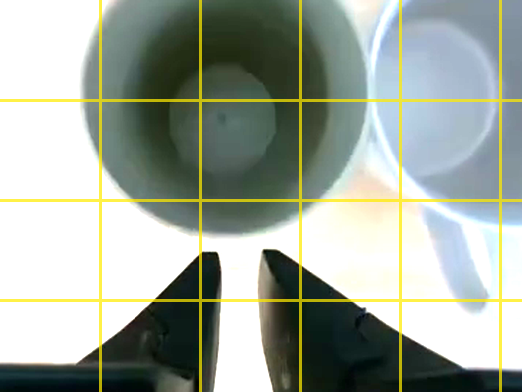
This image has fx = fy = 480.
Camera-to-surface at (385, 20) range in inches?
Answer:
About 6.4 in.
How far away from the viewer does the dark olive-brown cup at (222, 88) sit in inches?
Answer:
That's 9.4 in.
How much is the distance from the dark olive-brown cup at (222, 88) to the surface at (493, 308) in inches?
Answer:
approx 5.9 in
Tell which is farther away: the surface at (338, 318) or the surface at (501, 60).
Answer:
The surface at (501, 60) is more distant.
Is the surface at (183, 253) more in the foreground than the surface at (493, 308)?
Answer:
No.
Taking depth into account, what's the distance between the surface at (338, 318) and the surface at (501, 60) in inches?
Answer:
My estimate is 8.4 in.
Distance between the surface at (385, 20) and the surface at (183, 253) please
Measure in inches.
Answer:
About 6.0 in apart.
